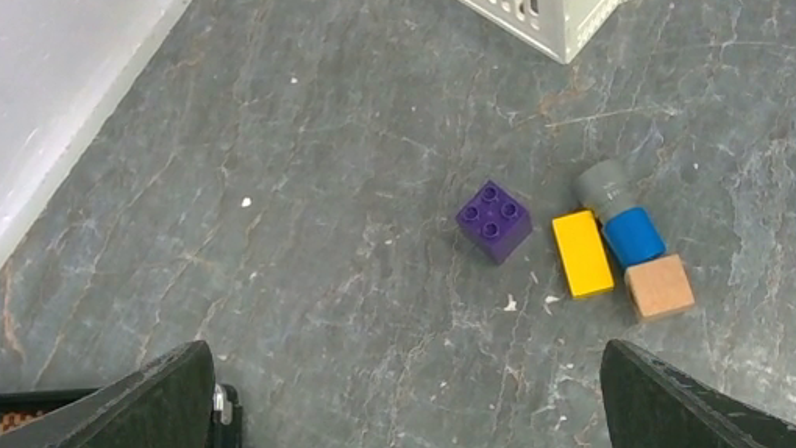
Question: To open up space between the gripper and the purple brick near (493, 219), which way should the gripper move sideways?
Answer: left

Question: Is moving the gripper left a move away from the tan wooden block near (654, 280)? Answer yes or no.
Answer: yes

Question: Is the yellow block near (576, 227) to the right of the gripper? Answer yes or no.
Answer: yes

